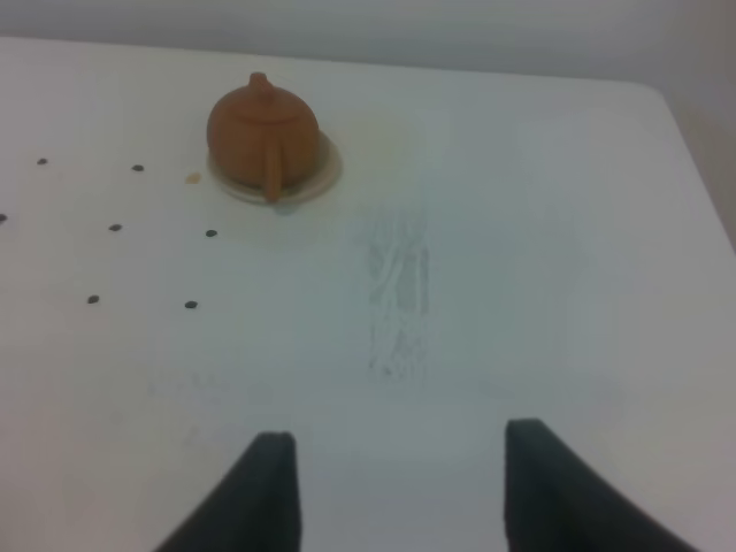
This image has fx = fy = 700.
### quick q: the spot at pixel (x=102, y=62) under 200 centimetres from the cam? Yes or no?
yes

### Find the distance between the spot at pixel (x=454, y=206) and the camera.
56.0 centimetres

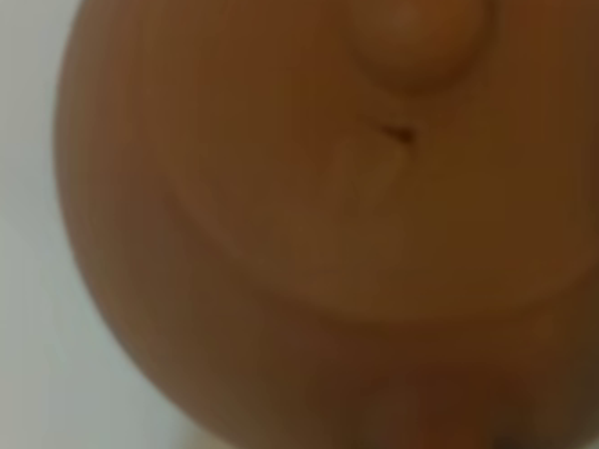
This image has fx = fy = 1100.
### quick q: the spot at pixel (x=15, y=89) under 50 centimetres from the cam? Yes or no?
yes

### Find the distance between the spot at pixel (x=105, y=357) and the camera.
29.5 centimetres

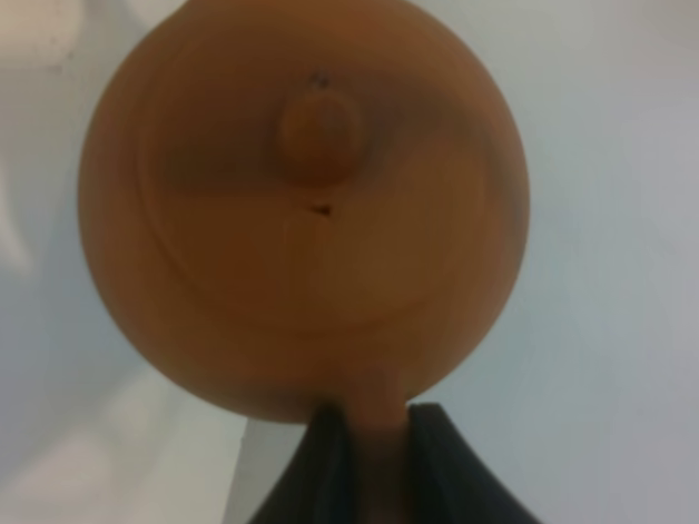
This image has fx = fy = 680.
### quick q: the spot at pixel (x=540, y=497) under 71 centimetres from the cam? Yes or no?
yes

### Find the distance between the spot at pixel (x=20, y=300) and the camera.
22.6 centimetres

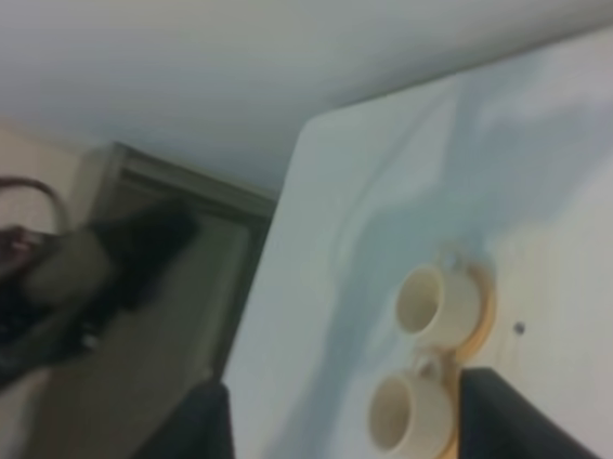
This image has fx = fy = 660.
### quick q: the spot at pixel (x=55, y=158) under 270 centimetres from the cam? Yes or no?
yes

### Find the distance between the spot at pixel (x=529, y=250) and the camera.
43.5 centimetres

